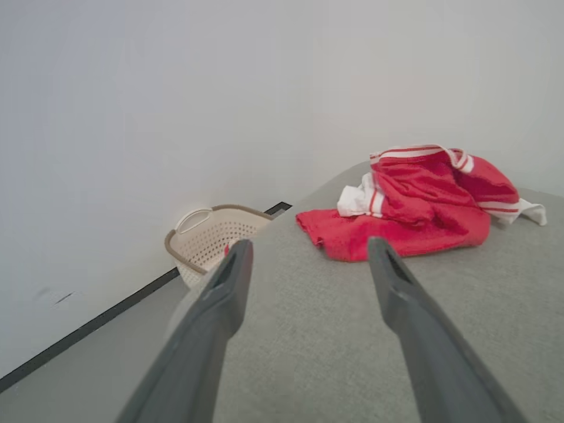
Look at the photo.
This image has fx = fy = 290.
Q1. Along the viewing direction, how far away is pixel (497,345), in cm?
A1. 21.0

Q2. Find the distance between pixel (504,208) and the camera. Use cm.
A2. 31.6

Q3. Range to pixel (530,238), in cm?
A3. 29.6

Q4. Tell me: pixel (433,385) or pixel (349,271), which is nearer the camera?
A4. pixel (433,385)

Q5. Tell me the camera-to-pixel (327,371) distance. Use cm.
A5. 21.9

